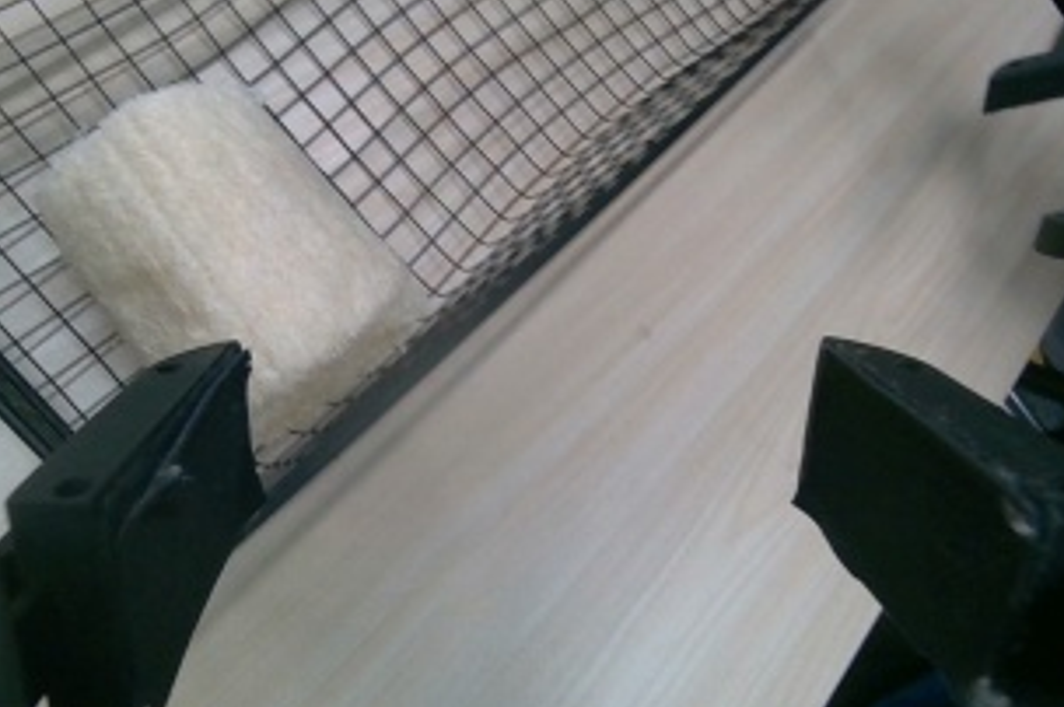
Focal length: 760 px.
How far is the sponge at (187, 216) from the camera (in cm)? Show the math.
Actual size ~ 8.2 cm
Edges: (102, 120), (346, 395)
Apparent size = sqrt((346 - 102)**2 + (395 - 120)**2) = 368 px
Depth = focal length * actual size / apparent size = 760 * 8.2 / 368 = 16.9 cm
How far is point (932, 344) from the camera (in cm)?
35.1
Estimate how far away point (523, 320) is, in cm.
26.5
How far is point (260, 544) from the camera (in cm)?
21.6
